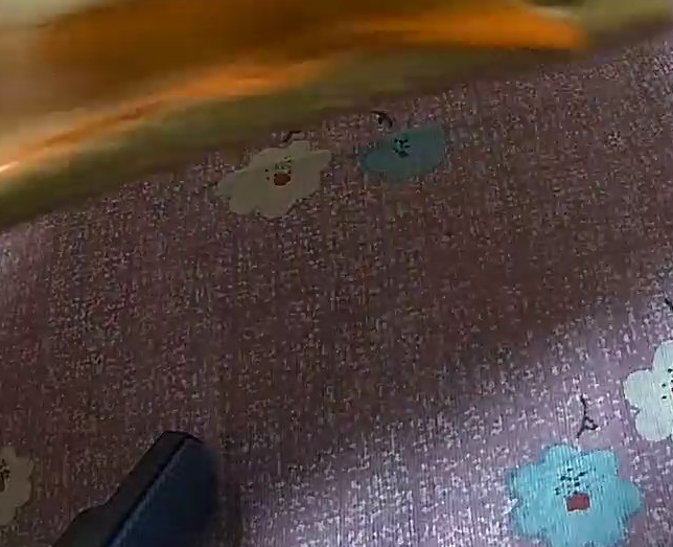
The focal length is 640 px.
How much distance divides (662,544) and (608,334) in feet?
0.143

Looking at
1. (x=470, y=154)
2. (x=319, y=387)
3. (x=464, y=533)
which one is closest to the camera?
(x=464, y=533)

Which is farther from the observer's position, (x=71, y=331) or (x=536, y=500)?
(x=71, y=331)

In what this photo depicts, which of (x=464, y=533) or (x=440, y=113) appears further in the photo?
(x=440, y=113)

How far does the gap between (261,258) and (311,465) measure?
0.049 metres

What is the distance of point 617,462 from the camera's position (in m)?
0.106

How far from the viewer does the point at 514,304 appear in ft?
0.415

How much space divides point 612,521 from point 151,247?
0.118m

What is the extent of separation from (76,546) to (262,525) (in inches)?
1.55

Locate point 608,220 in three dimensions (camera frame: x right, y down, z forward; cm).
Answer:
(6.0, -1.2, 13.2)

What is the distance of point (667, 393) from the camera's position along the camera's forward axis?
110 millimetres

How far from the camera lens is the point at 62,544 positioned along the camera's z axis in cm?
8.4

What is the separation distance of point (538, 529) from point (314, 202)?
87 millimetres

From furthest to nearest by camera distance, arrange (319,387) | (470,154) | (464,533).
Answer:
(470,154) → (319,387) → (464,533)

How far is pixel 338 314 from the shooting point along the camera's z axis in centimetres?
13.4

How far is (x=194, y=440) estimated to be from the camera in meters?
0.112

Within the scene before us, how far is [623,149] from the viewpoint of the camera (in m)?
0.141

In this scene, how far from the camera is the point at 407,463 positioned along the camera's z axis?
0.374 ft

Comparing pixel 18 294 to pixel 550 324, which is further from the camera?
pixel 18 294

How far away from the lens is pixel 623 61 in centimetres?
15.6

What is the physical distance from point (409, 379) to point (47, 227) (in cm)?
10.7

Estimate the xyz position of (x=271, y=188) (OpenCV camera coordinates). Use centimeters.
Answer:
(-1.6, -2.0, 15.5)

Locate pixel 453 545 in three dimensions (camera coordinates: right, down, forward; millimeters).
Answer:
(19, 48, 105)
